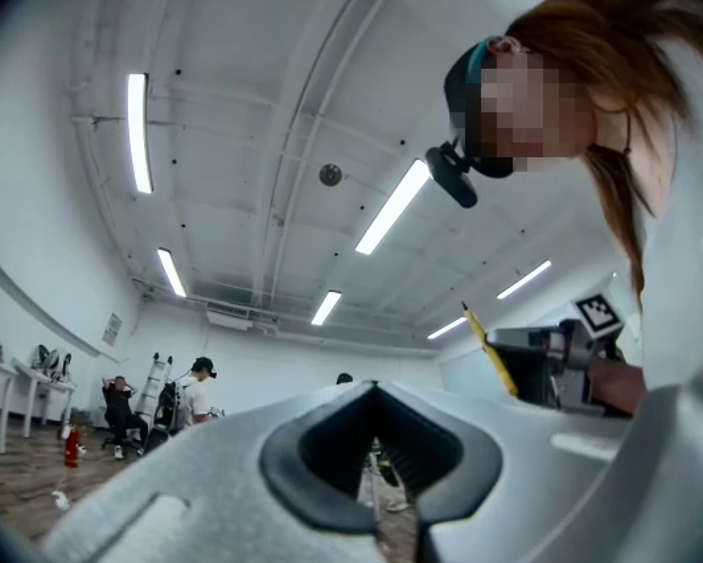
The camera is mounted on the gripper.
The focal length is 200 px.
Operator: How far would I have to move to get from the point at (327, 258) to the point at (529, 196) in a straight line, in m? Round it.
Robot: I get 3.48 meters.
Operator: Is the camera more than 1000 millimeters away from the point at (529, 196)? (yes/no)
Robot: yes
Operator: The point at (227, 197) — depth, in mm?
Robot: The point at (227, 197) sits about 2219 millimeters away.
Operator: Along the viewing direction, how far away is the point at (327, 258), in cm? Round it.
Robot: 338 centimeters from the camera.
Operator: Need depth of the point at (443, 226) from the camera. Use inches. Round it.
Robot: I'd estimate 114 inches.
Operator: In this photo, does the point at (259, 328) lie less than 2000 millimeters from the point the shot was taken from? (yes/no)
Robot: no
